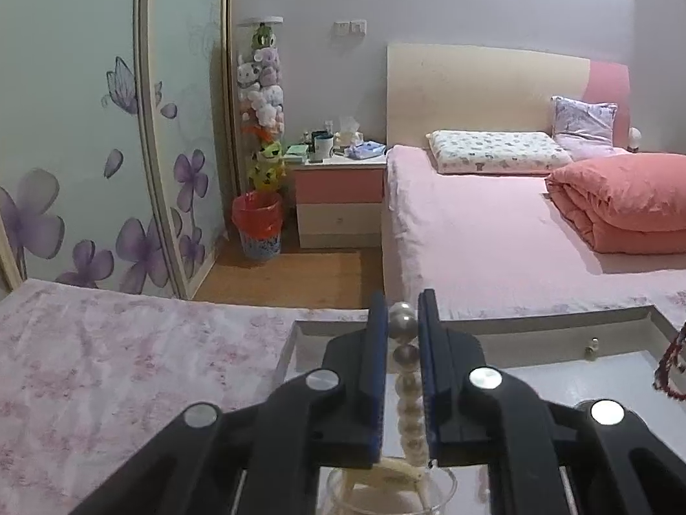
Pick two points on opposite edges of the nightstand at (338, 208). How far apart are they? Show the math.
Actual span ~ 46.2 cm
Edge pixels: (338, 156), (339, 247)
Span in the image = sqrt((339 - 338)**2 + (247 - 156)**2) = 91 px
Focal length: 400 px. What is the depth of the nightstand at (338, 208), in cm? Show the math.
Distance = focal length * actual span / span in the image = 400 * 46.2 / 91 = 203.1 cm
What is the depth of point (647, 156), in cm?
126.8
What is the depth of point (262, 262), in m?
1.88
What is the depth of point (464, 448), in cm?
6.5
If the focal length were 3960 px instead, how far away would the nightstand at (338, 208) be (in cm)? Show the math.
Distance = focal length * actual span / span in the image = 3960 * 46.2 / 91 = 2010.5 cm
